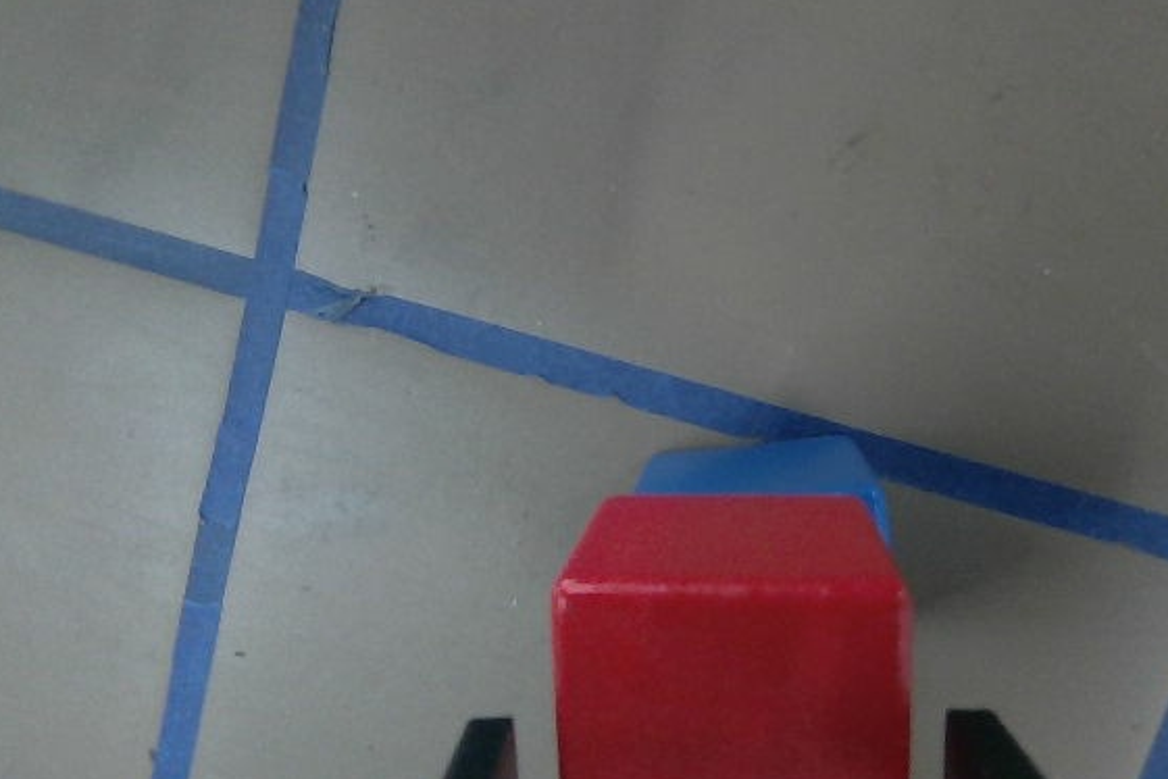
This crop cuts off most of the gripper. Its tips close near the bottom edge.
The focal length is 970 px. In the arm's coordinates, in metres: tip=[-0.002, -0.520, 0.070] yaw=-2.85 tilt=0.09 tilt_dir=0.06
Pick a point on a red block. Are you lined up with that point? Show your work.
Red block: pixel (733, 688)
Going straight down, the gripper lands at: (727, 756)
Offset right in the picture ~ 0.001 m
Offset up in the picture ~ 0.022 m
Picture right, in the arm's axes = (cos(yaw), sin(yaw)) = (cos(-2.85), sin(-2.85)) = (-0.958, -0.287)
Picture up, in the arm's axes = (-sin(yaw), cos(yaw)) = (0.287, -0.958)
Move = offset right * picture right + offset up * picture up = 0.001 * (-0.958, -0.287) + 0.022 * (0.287, -0.958) = (0.005, -0.021) m
New position = tip + move = (-0.002, -0.520) + (0.005, -0.021) = (0.003, -0.541) m
Distance to move = sqrt(0.005**2 + (-0.021)**2) = 0.022 m
Lined up (within 0.02 m)? 0.022 >= 0.02, so no
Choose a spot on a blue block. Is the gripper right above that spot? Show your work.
Blue block: pixel (769, 475)
Going straight down, the gripper lands at: (727, 756)
Offset right in the picture ~ 0.008 m
Offset up in the picture ~ 0.041 m
Picture right, in the arm's axes = (cos(yaw), sin(yaw)) = (cos(-2.85), sin(-2.85)) = (-0.958, -0.287)
Picture up, in the arm's axes = (-sin(yaw), cos(yaw)) = (0.287, -0.958)
Move = offset right * picture right + offset up * picture up = 0.008 * (-0.958, -0.287) + 0.041 * (0.287, -0.958) = (0.004, -0.042) m
New position = tip + move = (-0.002, -0.520) + (0.004, -0.042) = (0.002, -0.562) m
Distance to move = sqrt(0.004**2 + (-0.042)**2) = 0.042 m
Lined up (within 0.02 m)? 0.042 >= 0.02, so no
